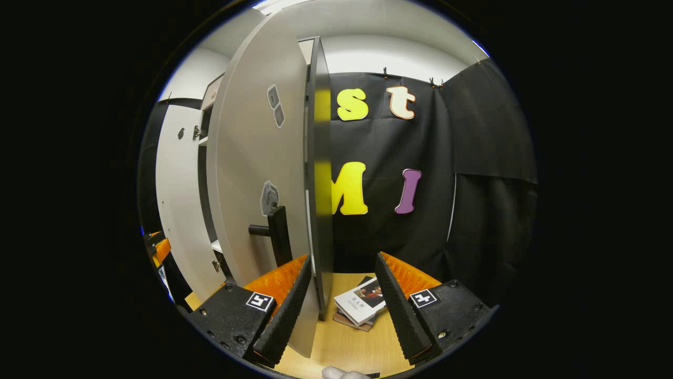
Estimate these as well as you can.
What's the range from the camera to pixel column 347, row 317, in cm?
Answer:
40.5 cm
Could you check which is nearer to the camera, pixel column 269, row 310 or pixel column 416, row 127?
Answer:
pixel column 269, row 310
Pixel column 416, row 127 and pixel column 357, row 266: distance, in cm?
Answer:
108.2 cm
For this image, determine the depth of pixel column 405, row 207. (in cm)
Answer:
87.4 cm
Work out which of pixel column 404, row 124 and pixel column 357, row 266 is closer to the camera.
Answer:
pixel column 404, row 124
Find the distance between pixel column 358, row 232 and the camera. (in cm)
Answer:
92.6 cm
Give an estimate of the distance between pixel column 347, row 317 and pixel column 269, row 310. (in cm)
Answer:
52.6 cm
